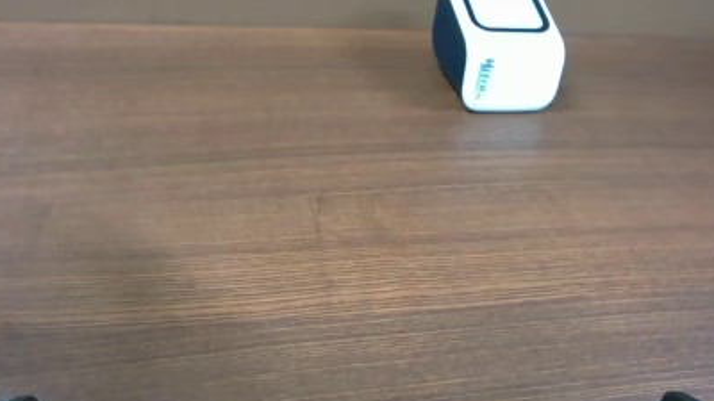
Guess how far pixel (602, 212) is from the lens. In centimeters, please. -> 40.3
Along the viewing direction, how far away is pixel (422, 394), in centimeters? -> 27.2
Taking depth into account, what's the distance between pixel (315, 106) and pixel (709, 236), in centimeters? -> 30.6
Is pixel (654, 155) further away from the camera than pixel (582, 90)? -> No
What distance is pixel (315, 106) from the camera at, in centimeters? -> 47.8
